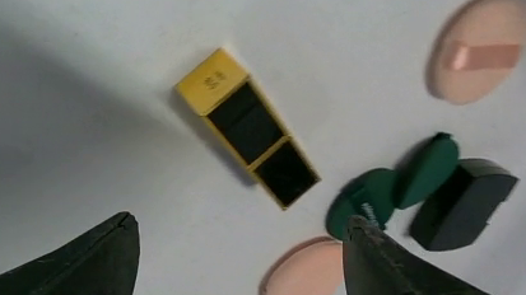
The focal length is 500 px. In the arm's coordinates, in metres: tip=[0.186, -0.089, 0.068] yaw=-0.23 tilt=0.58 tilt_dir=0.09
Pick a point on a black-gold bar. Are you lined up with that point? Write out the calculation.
Black-gold bar: pixel (219, 90)
Where the gripper would land: (157, 123)
Error right in the image ≈ 0.017 m
Error up in the image ≈ 0.018 m
Image right, in the arm's axes = (cos(yaw), sin(yaw)) = (cos(-0.23), sin(-0.23)) = (0.974, -0.228)
Image up, in the arm's axes = (-sin(yaw), cos(yaw)) = (0.228, 0.974)
Move = error right * image right + error up * image up = 0.017 * (0.974, -0.228) + 0.018 * (0.228, 0.974) = (0.021, 0.014) m
Target = tip + move = (0.186, -0.089) + (0.021, 0.014) = (0.207, -0.075) m
Length of the move = sqrt(0.021^2 + 0.014^2) = 0.025 m
Lined up (within 0.02 m)? 0.025 >= 0.02, so no
